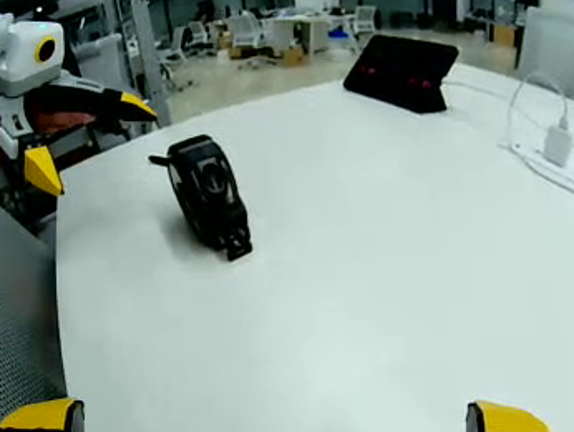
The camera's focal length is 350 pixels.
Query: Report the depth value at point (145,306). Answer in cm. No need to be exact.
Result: ~25 centimetres.
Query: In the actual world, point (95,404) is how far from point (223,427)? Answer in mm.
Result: ~88 millimetres.
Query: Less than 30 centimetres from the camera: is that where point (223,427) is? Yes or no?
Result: Yes.
